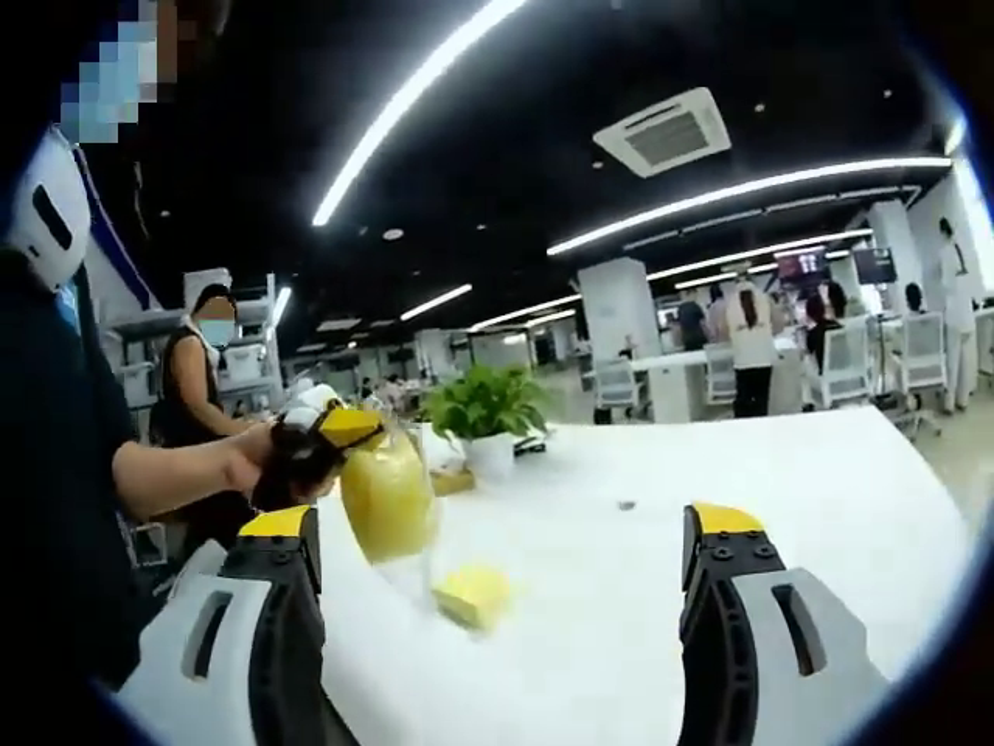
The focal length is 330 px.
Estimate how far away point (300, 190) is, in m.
2.18
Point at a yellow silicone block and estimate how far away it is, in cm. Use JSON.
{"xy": [474, 594], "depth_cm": 34.7}
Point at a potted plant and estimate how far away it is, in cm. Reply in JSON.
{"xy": [488, 407], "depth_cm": 86.2}
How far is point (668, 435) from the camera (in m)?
0.91
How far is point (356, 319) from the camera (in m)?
5.34
